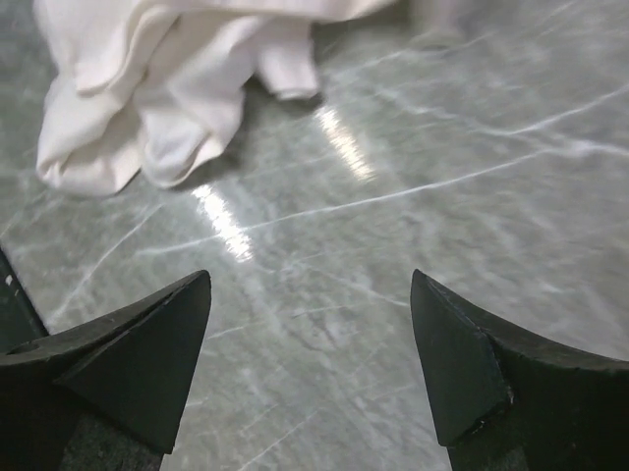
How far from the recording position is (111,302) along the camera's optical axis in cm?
32.2

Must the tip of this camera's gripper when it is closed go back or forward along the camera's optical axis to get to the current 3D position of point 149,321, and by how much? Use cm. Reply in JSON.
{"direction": "back", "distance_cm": 5.1}

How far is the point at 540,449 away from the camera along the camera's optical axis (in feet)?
0.209

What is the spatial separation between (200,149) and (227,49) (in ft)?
0.247

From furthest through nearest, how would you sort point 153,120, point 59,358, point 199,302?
point 153,120
point 199,302
point 59,358

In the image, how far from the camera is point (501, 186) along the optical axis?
28.3 centimetres

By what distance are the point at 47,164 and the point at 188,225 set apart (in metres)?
0.117

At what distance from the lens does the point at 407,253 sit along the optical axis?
289mm

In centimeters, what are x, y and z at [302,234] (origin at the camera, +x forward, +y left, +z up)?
(30.1, 1.5, 0.0)

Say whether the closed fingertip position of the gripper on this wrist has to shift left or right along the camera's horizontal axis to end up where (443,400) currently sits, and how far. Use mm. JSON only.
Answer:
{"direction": "right", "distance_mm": 39}

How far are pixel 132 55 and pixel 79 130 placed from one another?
85mm

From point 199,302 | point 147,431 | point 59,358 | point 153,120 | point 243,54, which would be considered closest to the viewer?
point 59,358

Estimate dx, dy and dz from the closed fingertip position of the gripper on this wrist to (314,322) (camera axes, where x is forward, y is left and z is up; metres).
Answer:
(0.147, 0.001, -0.050)

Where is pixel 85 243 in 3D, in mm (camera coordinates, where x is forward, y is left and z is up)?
(328, 203, -9)

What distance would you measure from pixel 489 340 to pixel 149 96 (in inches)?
11.47

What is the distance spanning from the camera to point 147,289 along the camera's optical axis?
1.041ft

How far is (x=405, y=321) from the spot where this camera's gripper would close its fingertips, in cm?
16.0

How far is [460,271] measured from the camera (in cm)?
28.3

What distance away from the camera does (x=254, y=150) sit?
310 millimetres

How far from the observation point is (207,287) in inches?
5.73

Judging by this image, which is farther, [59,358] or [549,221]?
[549,221]

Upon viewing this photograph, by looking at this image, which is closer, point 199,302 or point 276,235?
point 199,302

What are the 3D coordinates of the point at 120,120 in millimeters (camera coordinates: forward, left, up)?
(324, 170, 96)

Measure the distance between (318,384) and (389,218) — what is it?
137 mm

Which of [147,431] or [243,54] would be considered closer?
[147,431]

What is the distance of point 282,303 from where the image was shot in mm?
301

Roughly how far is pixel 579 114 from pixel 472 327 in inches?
10.42
